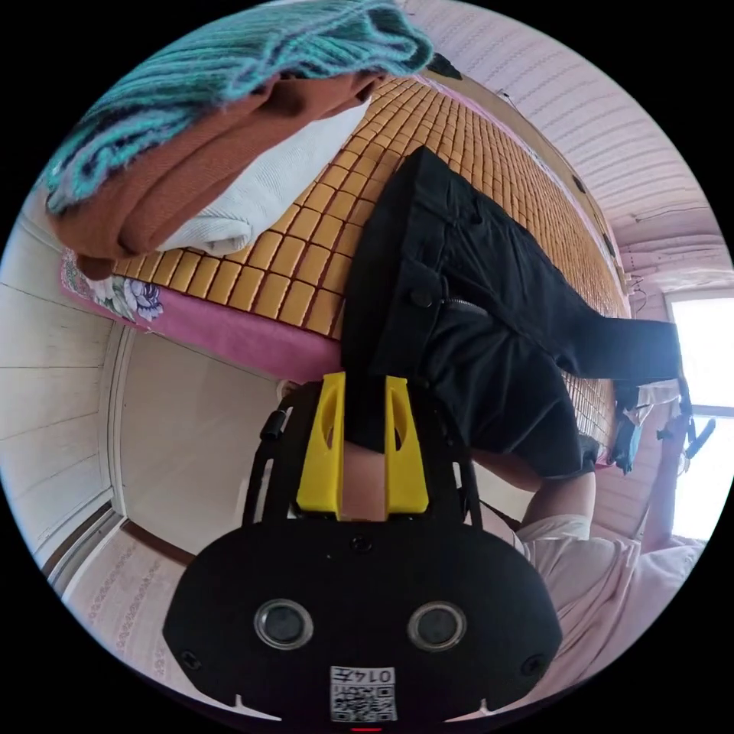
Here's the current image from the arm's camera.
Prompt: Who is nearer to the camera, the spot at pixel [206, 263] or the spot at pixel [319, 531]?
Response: The spot at pixel [319, 531].

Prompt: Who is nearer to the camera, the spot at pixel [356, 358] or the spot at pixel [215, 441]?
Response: The spot at pixel [356, 358].

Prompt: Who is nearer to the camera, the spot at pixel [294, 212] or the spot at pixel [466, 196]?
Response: The spot at pixel [294, 212].

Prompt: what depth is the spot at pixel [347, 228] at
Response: 23.1 centimetres.

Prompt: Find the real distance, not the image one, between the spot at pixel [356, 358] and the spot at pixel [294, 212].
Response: 19.8 centimetres.

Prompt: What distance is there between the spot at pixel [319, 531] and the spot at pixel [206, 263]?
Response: 27.8 centimetres.

